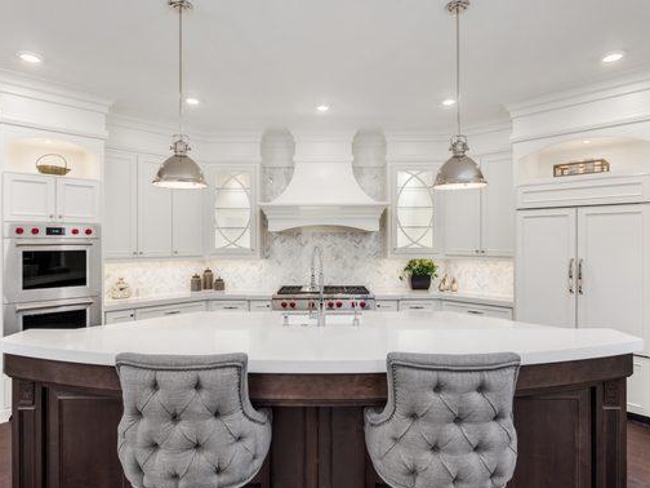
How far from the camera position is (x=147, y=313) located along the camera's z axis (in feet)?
13.8

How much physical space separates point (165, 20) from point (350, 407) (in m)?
2.54

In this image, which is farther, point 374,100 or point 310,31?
point 374,100

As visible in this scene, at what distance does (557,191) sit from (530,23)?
1644 millimetres

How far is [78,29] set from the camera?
8.72ft

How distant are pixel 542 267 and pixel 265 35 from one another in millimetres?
3118

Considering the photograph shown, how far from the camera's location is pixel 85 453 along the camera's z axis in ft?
6.45

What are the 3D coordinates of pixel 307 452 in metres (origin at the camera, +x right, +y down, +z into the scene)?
(-0.08, 0.96, 1.87)

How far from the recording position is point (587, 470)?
1959 millimetres

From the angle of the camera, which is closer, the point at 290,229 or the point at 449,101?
the point at 449,101

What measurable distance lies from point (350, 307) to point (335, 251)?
1.07 m

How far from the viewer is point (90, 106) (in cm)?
377

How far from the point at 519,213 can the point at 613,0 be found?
6.44 ft

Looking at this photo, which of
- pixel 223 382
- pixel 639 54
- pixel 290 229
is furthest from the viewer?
pixel 290 229

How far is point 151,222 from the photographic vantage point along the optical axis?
4.52m

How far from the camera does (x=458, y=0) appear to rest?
239cm

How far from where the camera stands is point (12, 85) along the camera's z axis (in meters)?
3.31

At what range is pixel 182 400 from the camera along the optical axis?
1.47 meters

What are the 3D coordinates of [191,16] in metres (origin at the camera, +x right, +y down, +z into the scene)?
(-0.83, -1.42, 2.54)

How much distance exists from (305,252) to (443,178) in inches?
115

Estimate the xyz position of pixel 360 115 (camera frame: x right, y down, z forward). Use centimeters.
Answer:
(38, -139, 445)

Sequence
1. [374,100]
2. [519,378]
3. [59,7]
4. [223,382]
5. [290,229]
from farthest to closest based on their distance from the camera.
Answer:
[290,229], [374,100], [59,7], [519,378], [223,382]

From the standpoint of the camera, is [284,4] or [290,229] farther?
[290,229]
